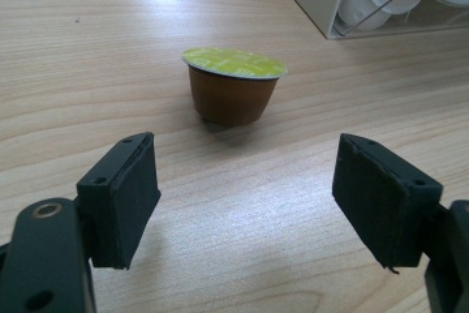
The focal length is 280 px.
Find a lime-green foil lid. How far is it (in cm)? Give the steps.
Location: (235, 63)
Edge pixels: (184, 55), (286, 72)
Span in pixels = sqrt((286 - 184)^2 + (72 - 55)^2) = 103 px
Real span: about 5.0 cm
Depth = focal length * real span / span in pixels = 280 * 5.0 / 103 = 13.6 cm
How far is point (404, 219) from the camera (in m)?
0.071
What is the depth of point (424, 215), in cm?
7.1
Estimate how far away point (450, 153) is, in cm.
17.7
